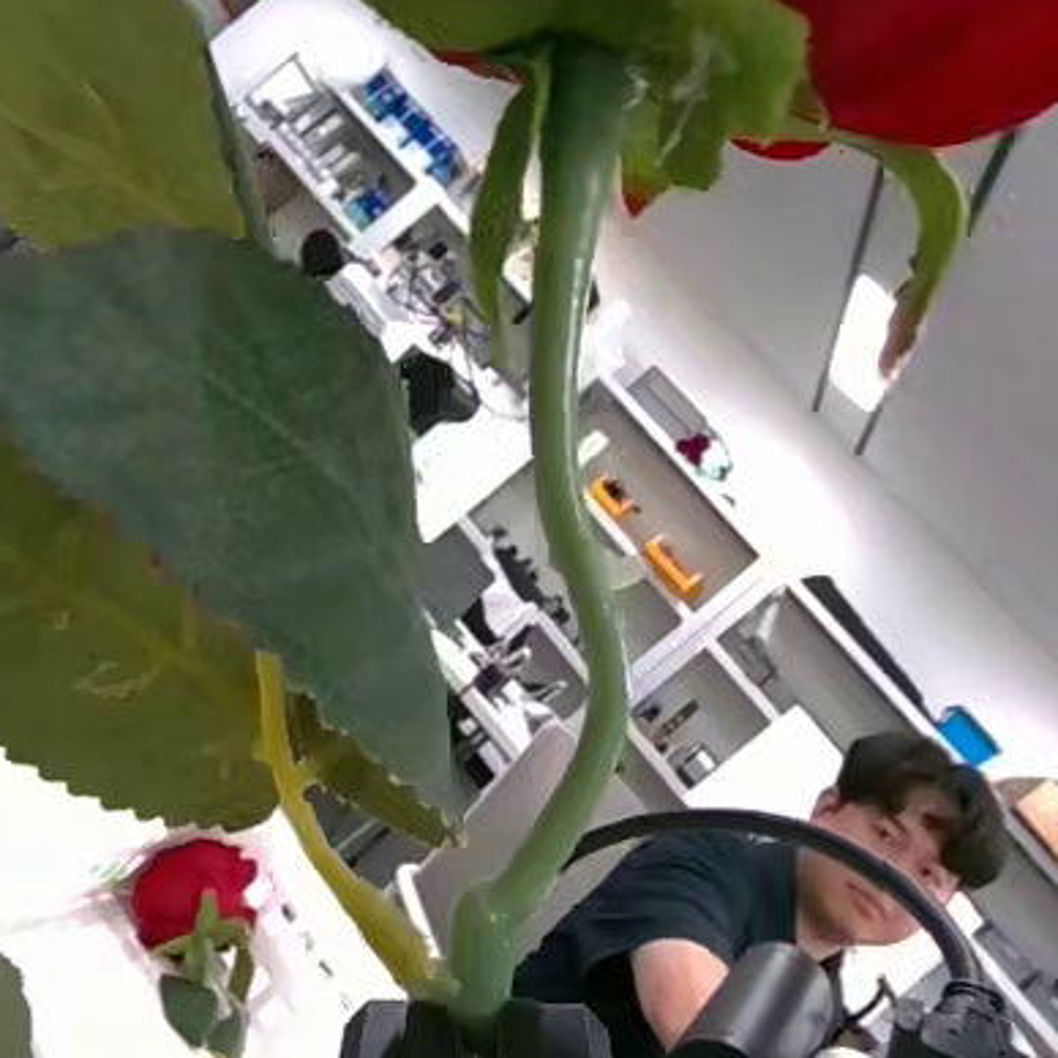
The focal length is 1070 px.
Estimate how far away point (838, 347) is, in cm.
512.1
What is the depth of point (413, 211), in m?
6.654
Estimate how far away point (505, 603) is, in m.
3.981
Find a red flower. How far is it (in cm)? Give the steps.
Pixel: (170, 895)
Endpoints: (132, 904), (254, 873)
Size in pixels = √((254 − 132)² + (904 − 873)²) = 126 px
True size ≈ 8.5 cm
Distance = focal length × true size / size in pixels = 1070 × 8.5 / 126 = 72.2 cm
